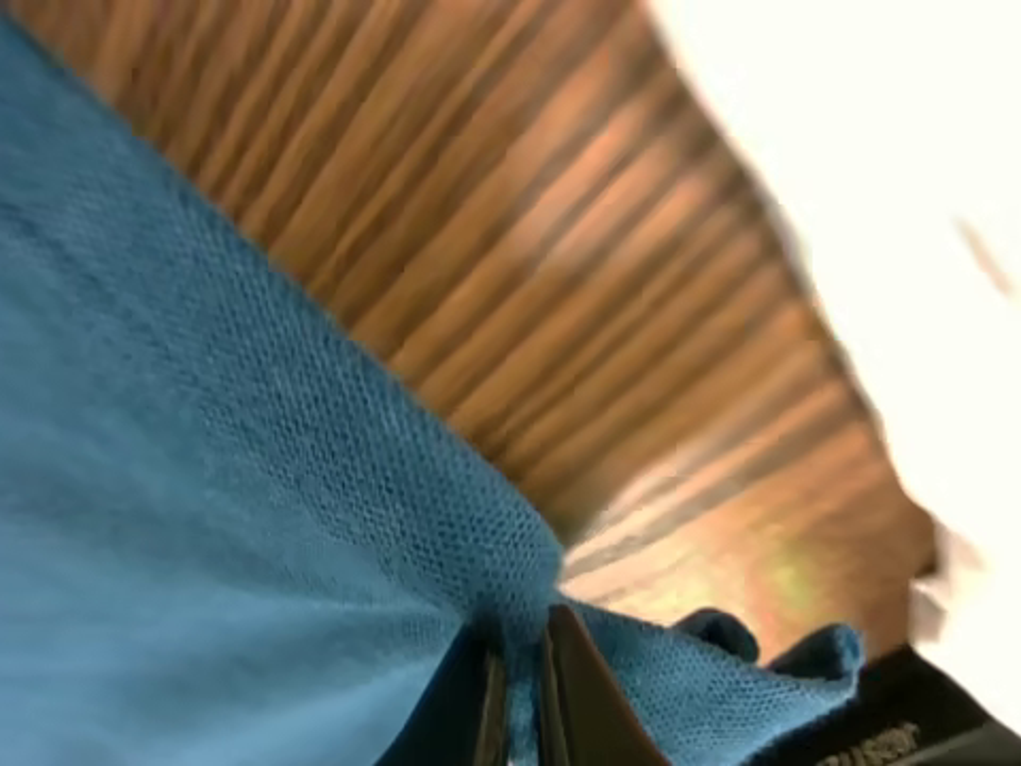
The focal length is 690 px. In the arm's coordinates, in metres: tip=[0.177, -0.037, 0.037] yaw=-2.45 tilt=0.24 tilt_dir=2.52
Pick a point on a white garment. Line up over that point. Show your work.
White garment: pixel (977, 139)
Where the gripper would land: (519, 409)
Error right in the picture ≈ 0.068 m
Error up in the picture ≈ 0.053 m
Picture right, in the arm's axes = (cos(yaw), sin(yaw)) = (cos(-2.45), sin(-2.45)) = (-0.770, -0.638)
Picture up, in the arm's axes = (-sin(yaw), cos(yaw)) = (0.638, -0.770)
Move = error right * picture right + error up * picture up = 0.068 * (-0.770, -0.638) + 0.053 * (0.638, -0.770) = (-0.019, -0.084) m
New position = tip + move = (0.177, -0.037) + (-0.019, -0.084) = (0.158, -0.121) m
Length of the move = sqrt((-0.019)^2 + (-0.084)^2) = 0.086 m
Lined up before moving (within 0.02 m)? 0.086 >= 0.02, so no
